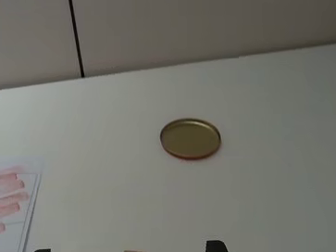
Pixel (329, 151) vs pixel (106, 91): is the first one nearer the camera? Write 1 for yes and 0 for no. 1
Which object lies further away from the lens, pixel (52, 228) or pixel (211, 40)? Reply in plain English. Of the two, pixel (52, 228) and pixel (211, 40), the farther is pixel (211, 40).
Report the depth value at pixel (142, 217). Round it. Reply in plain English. Looking through the camera, pixel (142, 217) is about 33 cm away.
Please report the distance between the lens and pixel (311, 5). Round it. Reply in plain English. Pixel (311, 5) sits 54 cm from the camera.
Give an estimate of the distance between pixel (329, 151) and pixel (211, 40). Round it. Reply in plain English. The distance separating pixel (329, 151) and pixel (211, 40) is roughly 23 cm.
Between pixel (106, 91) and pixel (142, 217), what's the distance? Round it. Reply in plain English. A string stretched from pixel (106, 91) to pixel (142, 217) would measure 22 cm.
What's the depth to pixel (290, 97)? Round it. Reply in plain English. Pixel (290, 97) is at a depth of 48 cm.
